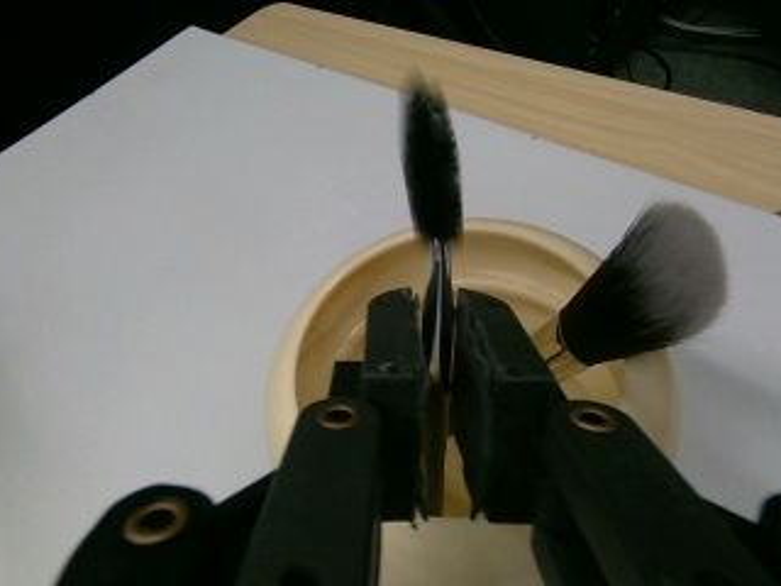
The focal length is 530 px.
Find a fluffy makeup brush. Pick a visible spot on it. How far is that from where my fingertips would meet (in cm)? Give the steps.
Where the fingertips would meet: at (421, 324), depth ≈ 11.2 cm
Fluffy makeup brush: at (647, 299), depth ≈ 9.9 cm
Forward = object depth - fingertip depth = 9.9 - 11.2 = -1.3 cm
Right of the fingertips ≈ 4.1 cm
Down from the fingertips ≈ -0.5 cm
Straight-line distance = √(forward² + right² + down²) = √((-1.3)² + 4.1² + (-0.5)²) = 4.3 cm
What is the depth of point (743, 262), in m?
0.232
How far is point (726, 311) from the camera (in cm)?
22.0
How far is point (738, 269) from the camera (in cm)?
23.0
